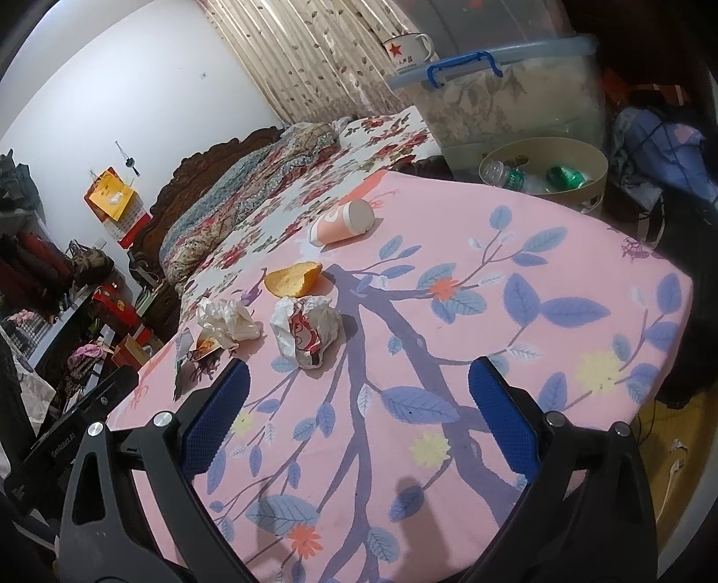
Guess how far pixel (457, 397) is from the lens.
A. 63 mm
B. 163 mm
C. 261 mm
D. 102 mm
B

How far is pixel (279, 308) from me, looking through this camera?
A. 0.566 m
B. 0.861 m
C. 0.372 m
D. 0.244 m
D

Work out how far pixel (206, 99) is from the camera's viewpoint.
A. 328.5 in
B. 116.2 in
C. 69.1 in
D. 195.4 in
C

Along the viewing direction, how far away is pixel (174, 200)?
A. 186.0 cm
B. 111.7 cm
A

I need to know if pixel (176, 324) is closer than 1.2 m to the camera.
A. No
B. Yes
A

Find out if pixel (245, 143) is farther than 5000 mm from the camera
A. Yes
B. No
B

